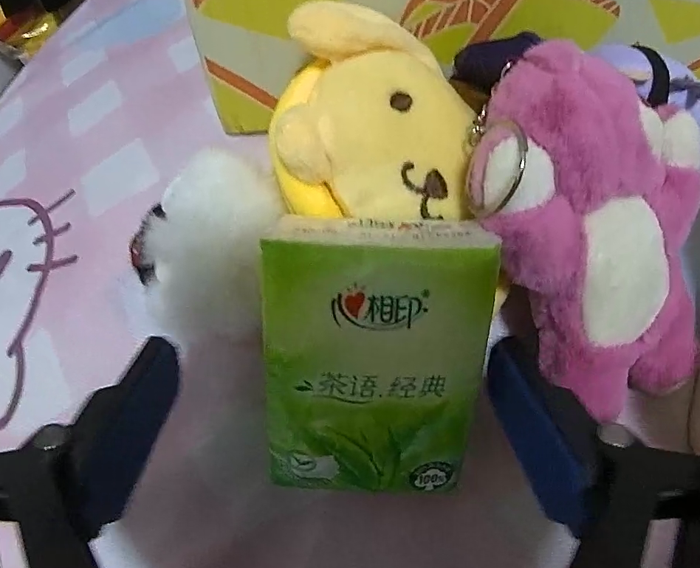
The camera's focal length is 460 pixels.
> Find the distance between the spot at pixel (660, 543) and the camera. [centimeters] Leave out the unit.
10.9
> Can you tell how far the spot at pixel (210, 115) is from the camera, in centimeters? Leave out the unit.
19.6
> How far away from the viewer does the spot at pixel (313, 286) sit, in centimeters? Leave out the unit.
9.4
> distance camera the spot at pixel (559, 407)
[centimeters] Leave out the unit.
8.6
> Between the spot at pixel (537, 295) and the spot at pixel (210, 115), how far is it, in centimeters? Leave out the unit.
16.2
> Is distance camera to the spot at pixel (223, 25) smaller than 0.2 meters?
Yes
